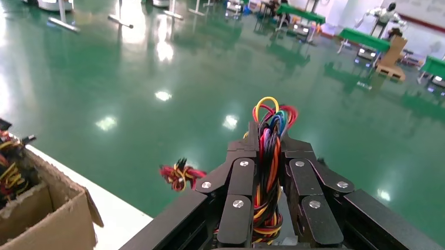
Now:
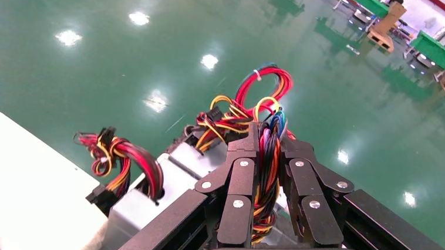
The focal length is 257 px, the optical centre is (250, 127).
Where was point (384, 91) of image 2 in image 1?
[408, 118]
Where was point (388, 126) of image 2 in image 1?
[420, 151]
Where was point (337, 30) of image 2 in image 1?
[345, 71]
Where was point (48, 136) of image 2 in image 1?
hidden
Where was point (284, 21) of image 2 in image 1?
[294, 72]
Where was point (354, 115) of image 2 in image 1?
[381, 146]
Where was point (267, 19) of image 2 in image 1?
[277, 74]
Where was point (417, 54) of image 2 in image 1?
[431, 78]
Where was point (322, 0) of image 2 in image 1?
[325, 47]
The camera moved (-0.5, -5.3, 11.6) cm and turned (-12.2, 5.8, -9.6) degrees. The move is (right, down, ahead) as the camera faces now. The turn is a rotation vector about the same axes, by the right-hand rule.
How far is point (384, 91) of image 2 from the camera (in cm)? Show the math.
In image 1: (408, 118)
Lens distortion: small
With the camera's turn undone = (408, 118) rotated by (12.2, -5.8, 9.6) degrees = (381, 88)
Disparity in x = 381 − 384 = -3 px, too small to triangulate
Depth ≈ 339.9 cm
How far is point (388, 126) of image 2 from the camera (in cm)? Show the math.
In image 1: (420, 151)
Lens distortion: small
With the camera's turn undone = (420, 151) rotated by (12.2, -5.8, 9.6) degrees = (382, 121)
Disparity in x = 382 − 388 = -6 px, too small to triangulate
Depth ≈ 283.2 cm
